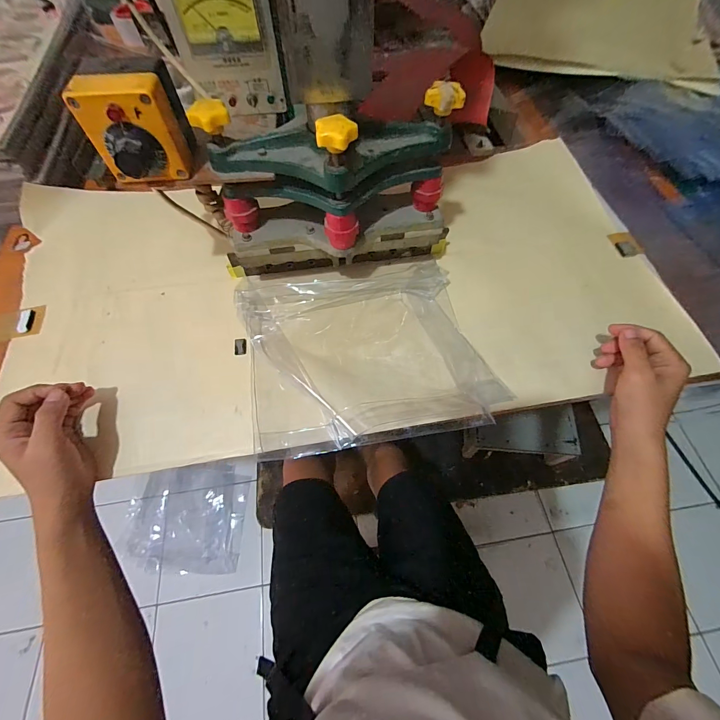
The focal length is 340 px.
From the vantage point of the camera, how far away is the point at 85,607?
1.039 ft

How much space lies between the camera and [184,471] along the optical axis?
1172 mm

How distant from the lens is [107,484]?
1059 millimetres

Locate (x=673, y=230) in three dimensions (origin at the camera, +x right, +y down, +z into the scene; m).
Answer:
(0.528, -0.218, 0.564)

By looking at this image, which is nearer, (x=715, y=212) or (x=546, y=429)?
(x=715, y=212)

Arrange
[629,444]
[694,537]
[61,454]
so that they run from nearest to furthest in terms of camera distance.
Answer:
[61,454]
[629,444]
[694,537]

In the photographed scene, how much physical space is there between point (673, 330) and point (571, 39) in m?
0.763

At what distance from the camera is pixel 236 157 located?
1.094 feet

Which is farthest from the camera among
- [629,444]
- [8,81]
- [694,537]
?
[694,537]

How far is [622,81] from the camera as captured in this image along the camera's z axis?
66.7 cm

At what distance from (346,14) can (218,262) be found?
0.344 metres

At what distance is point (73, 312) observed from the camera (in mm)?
461

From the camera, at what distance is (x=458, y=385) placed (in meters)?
0.394

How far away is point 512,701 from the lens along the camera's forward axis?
0.267m

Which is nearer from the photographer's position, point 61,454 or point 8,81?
point 61,454

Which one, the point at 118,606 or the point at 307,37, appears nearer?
the point at 307,37

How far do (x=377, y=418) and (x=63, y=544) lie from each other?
32.2 centimetres

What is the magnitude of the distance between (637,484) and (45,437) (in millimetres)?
582

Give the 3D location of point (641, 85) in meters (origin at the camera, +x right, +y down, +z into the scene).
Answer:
(0.548, -0.533, 0.650)

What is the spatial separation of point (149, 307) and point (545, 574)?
1.290 m

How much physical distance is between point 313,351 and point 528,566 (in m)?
1.101

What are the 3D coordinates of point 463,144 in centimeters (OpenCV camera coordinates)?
(19.3, -40.4, 62.9)

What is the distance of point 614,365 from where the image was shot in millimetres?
406
